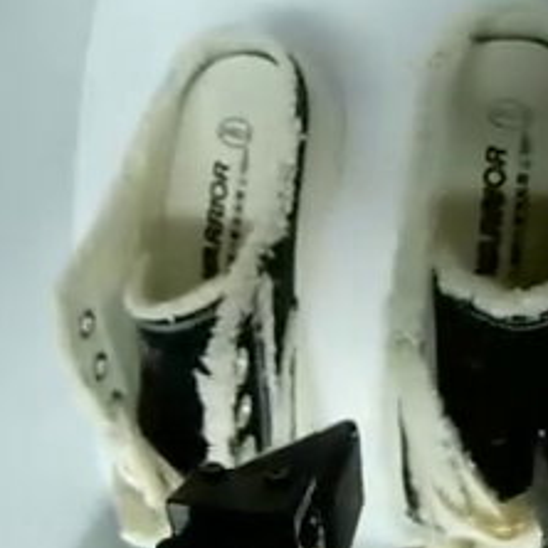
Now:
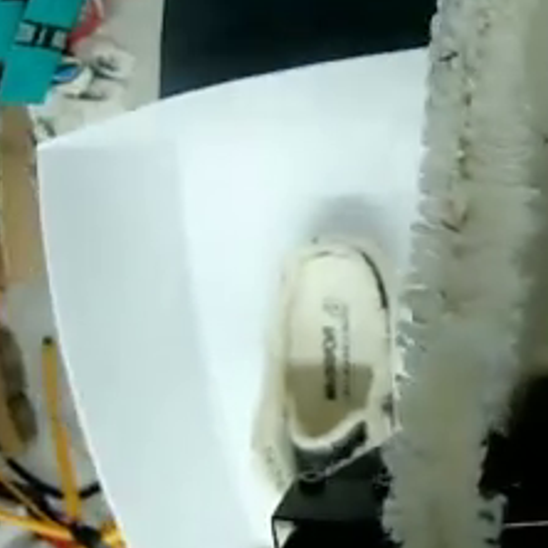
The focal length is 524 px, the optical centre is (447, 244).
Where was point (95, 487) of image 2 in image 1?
hidden
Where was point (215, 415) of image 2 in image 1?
hidden
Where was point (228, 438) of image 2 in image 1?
hidden
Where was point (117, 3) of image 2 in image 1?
out of view
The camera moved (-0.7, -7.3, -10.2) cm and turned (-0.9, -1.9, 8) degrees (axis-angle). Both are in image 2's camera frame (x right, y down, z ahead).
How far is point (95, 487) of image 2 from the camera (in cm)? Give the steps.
In image 1: hidden, so can't triangulate
Depth by eye ≈ 126.8 cm
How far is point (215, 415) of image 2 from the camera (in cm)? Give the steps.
In image 1: hidden, so can't triangulate
Depth by eye ≈ 34.4 cm
